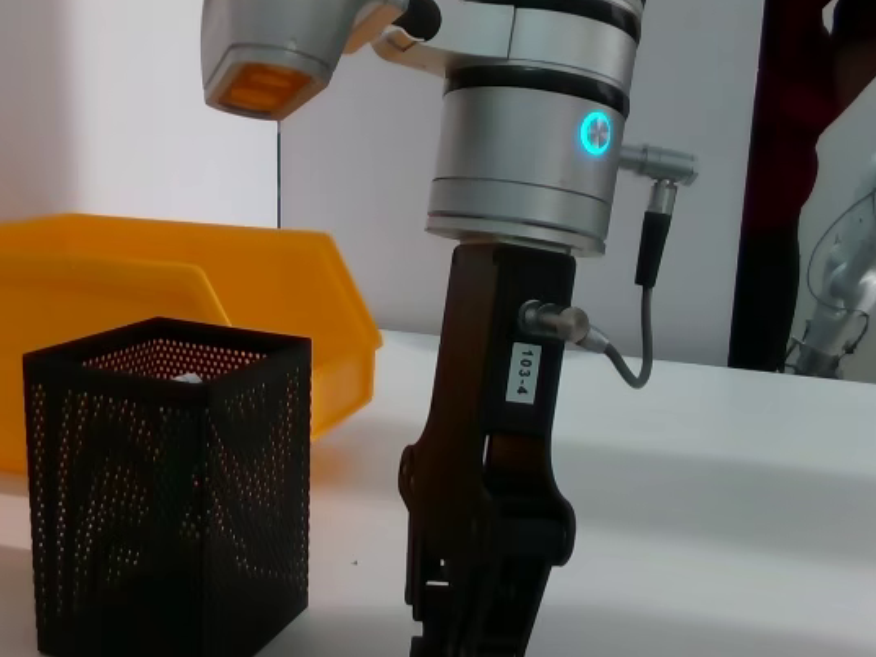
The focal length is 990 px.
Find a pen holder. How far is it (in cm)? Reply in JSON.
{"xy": [170, 424], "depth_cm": 31.3}
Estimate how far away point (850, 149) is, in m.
2.112
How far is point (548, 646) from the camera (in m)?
0.371
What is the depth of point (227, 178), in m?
0.821
